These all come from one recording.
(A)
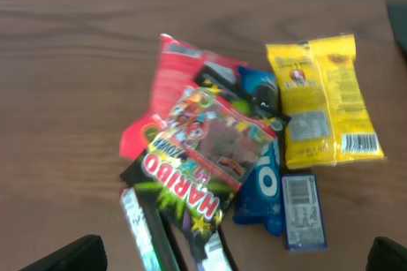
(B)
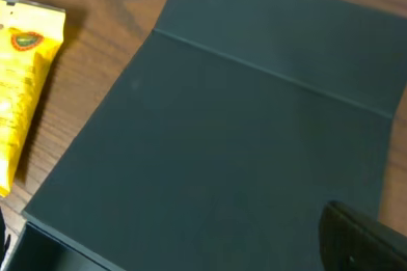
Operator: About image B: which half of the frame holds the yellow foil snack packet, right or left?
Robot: left
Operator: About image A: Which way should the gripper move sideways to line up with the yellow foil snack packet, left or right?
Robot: right
